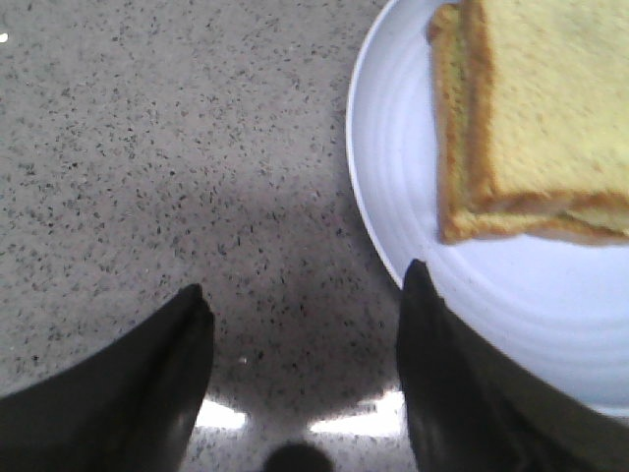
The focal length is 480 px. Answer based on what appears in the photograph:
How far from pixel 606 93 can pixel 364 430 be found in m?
0.173

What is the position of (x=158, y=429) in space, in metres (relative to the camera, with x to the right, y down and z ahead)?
(-0.027, 0.037, 0.085)

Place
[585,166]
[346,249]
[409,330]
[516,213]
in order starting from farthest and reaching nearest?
[346,249] → [516,213] → [585,166] → [409,330]

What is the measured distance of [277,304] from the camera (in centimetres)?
22.5

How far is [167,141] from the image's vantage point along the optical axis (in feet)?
0.791

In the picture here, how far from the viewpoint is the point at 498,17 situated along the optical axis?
199 mm

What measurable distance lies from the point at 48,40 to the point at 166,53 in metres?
0.061

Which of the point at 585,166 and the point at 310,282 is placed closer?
the point at 585,166

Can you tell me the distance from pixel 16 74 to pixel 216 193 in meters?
0.120

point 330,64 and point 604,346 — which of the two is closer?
point 604,346

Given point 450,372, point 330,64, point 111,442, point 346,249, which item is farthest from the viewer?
point 330,64

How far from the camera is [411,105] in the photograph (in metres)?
0.247

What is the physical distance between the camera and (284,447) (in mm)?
210

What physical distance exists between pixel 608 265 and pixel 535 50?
11.3 cm

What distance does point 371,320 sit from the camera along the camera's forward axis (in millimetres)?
225

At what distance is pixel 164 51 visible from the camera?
0.832ft

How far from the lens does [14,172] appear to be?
0.233m

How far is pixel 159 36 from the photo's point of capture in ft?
0.839

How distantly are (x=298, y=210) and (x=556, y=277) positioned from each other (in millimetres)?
128

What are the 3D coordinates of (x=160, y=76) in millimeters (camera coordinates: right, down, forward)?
(-80, -71, 250)

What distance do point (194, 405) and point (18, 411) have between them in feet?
0.142

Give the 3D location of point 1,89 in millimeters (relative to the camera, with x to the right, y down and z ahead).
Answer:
(-157, -62, 243)
